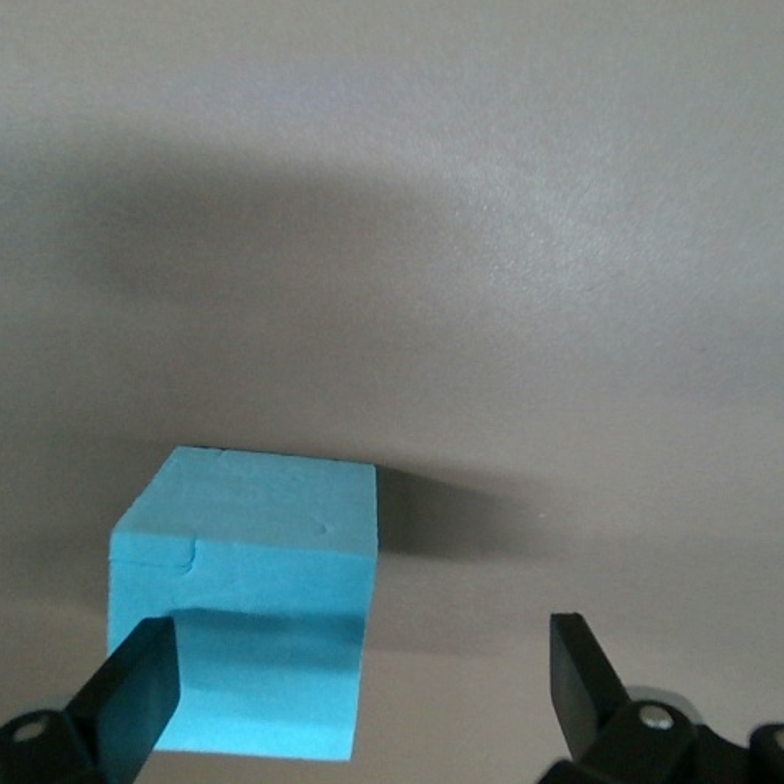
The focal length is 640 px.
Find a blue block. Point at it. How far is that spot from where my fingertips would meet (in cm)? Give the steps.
Where the fingertips would meet: at (365, 624), depth ≈ 16.4 cm
Blue block: at (251, 546), depth ≈ 14.6 cm
Ahead = object depth − fingertip depth = 14.6 − 16.4 = -1.8 cm
Right of the fingertips ≈ -2.5 cm
Down from the fingertips ≈ -2.4 cm
Straight-line distance = √(ahead² + right² + down²) = √((-1.8)² + (-2.5)² + (-2.4)²) = 3.9 cm
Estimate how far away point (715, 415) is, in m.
0.201
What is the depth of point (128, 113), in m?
0.171
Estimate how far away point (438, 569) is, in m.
0.212
